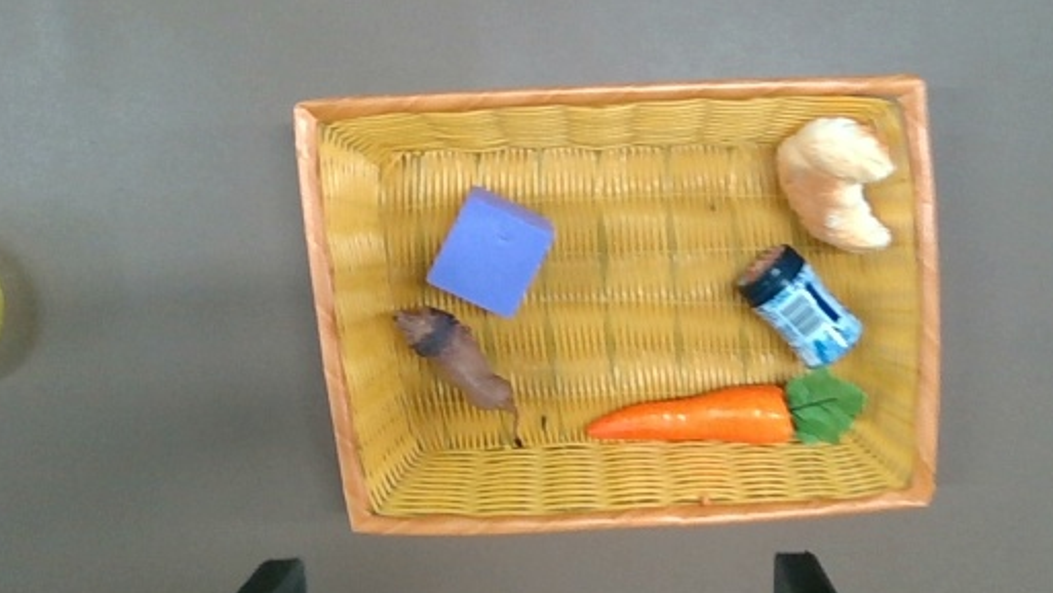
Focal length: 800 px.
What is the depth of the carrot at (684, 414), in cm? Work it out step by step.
Real size ≈ 12.8 cm
Edges: (606, 414), (791, 414)
Apparent size = 791 − 606 = 185 px
Distance from the camera = focal length × real size ÷ apparent size = 800 × 12.8 ÷ 185 = 55.4 cm
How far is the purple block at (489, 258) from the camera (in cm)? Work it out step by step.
Real size ≈ 6.7 cm
Edges: (469, 301), (516, 206)
Apparent size = √((516 − 469)² + (301 − 206)²) = 106 px
Distance from the camera = focal length × real size ÷ apparent size = 800 × 6.7 ÷ 106 = 50.6 cm
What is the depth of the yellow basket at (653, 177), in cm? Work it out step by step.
Real size ≈ 39.3 cm
Edges: (318, 320), (936, 293)
Apparent size = √((936 − 318)² + (320 − 293)²) = 619 px
Distance from the camera = focal length × real size ÷ apparent size = 800 × 39.3 ÷ 619 = 50.8 cm
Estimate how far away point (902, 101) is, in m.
0.497
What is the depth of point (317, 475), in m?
0.580
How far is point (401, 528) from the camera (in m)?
0.517
